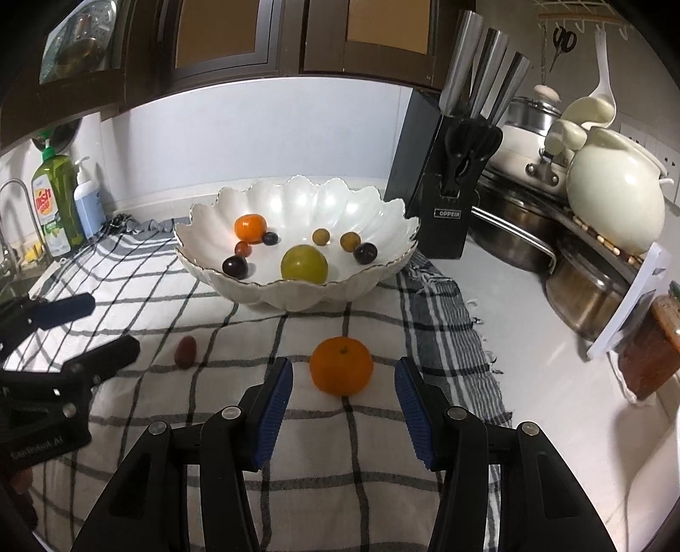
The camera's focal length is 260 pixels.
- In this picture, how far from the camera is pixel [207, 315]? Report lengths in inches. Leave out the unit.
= 9.5
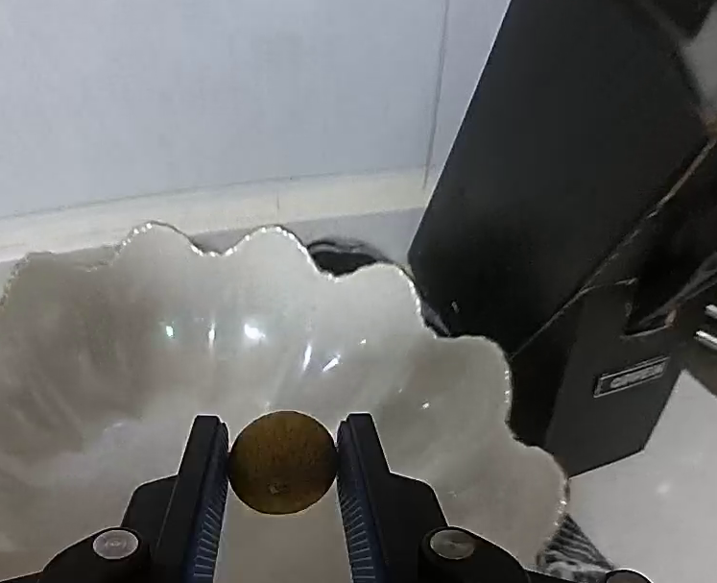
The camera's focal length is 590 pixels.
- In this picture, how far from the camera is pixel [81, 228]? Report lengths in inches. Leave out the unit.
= 12.3
